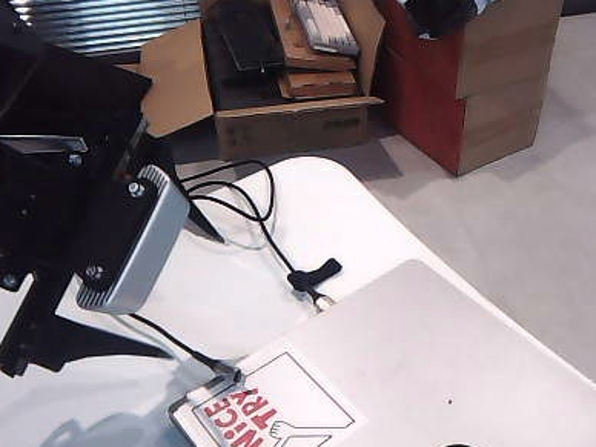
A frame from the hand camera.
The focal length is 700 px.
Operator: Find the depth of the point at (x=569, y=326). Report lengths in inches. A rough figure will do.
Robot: about 55 in
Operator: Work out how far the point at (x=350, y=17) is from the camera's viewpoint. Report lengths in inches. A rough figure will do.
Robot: about 79 in
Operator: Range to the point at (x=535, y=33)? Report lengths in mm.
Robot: about 1649 mm
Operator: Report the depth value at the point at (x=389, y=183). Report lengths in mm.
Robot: about 1811 mm
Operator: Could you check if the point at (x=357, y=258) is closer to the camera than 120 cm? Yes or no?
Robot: yes
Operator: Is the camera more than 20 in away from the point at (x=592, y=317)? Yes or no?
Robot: yes
